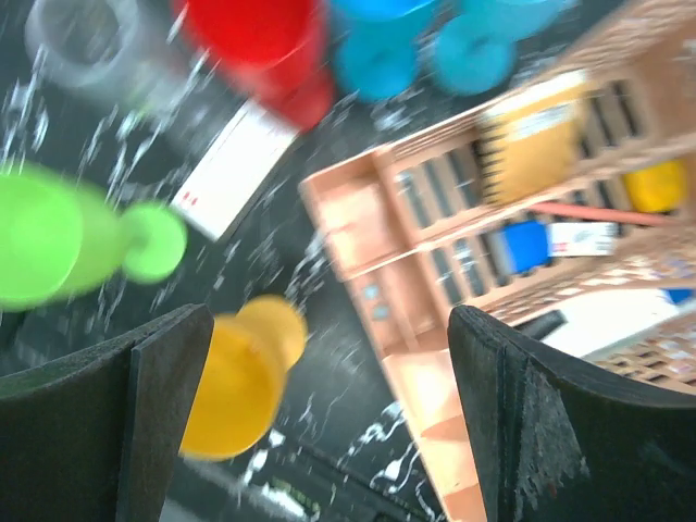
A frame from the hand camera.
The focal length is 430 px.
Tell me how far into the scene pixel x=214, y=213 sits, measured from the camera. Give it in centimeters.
38.2 centimeters.
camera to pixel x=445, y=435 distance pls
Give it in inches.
14.9 inches.
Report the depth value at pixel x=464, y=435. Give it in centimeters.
37.4 centimeters.
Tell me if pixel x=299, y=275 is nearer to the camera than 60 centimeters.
Yes.
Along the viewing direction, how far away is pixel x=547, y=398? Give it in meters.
0.081 meters.
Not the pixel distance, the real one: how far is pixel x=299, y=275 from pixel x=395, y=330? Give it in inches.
4.2 inches.
